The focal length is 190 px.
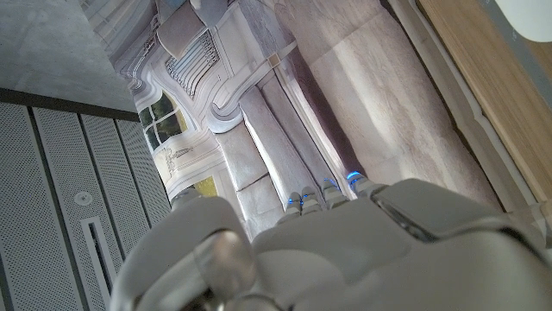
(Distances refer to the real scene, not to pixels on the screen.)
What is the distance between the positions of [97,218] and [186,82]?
1.04 metres

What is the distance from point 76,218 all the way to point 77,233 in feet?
0.24

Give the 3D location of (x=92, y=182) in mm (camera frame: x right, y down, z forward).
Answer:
(-1081, 117, 1154)

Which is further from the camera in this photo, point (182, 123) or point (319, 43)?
point (182, 123)

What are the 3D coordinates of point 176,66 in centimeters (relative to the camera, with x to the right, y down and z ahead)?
(-29.5, -26.8, 58.9)

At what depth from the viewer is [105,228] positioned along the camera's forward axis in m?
1.11

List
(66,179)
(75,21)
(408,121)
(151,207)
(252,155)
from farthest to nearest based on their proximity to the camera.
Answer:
1. (151,207)
2. (66,179)
3. (75,21)
4. (252,155)
5. (408,121)

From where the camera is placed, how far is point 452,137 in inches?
12.61

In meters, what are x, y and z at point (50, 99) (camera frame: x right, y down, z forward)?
(-1.327, -0.338, 1.149)

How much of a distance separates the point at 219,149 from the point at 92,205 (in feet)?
3.27

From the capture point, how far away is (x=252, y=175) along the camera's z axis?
1.922 ft

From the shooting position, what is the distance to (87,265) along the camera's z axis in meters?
0.97

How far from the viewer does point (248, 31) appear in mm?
467

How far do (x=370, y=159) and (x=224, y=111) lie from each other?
40.0 centimetres

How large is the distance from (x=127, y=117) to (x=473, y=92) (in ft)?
6.43

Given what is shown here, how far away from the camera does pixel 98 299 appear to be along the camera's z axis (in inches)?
37.43

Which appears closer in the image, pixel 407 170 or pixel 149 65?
pixel 407 170

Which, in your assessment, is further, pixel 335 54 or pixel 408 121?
pixel 335 54

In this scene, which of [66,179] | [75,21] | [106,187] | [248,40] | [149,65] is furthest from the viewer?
[106,187]

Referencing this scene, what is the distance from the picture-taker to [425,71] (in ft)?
1.10

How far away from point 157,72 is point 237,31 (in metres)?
0.34

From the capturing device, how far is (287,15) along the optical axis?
0.43m

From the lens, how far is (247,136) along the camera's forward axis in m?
0.56
